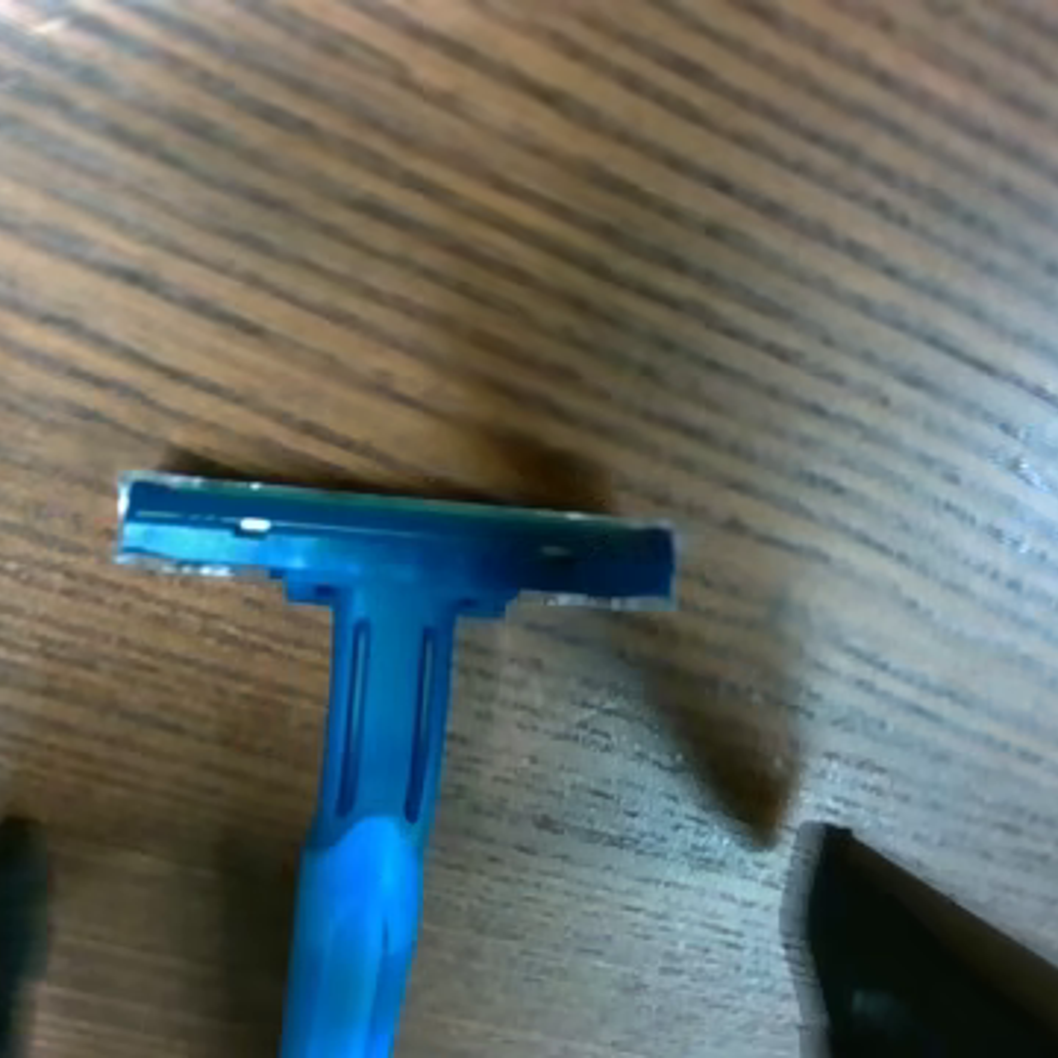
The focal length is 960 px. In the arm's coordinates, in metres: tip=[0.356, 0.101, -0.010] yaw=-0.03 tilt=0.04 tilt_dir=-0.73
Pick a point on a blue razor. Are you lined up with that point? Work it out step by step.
Blue razor: at (374, 706)
Going straight down, the gripper lands at: (414, 846)
Offset right in the picture ≈ -0.004 m
Offset up in the picture ≈ 0.028 m
Picture right, in the arm's axes = (cos(yaw), sin(yaw)) = (cos(-0.03), sin(-0.03)) = (1.000, -0.030)
Picture up, in the arm's axes = (-sin(yaw), cos(yaw)) = (0.030, 1.000)
Move = offset right × picture right + offset up × picture up = -0.004 × (1.000, -0.030) + 0.028 × (0.030, 1.000) = (-0.003, 0.028) m
Goal = tip + move = (0.356, 0.101) + (-0.003, 0.028) = (0.353, 0.129) m
Length of the move = √((-0.003)² + 0.028²) = 0.028 m
Lined up (within 0.02 m)? 0.028 ≥ 0.02, so no
